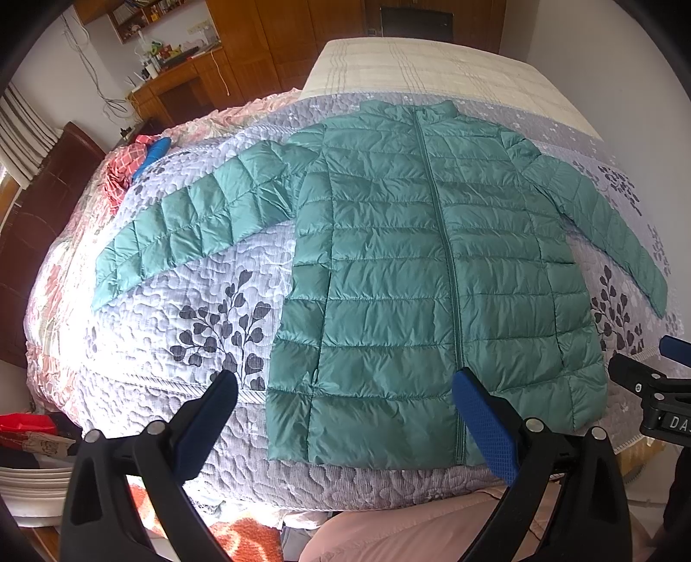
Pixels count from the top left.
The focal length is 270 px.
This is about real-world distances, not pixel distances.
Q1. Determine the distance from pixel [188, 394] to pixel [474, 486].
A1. 377 mm

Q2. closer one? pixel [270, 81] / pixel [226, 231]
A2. pixel [226, 231]

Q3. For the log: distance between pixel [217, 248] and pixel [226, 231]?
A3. 28 mm

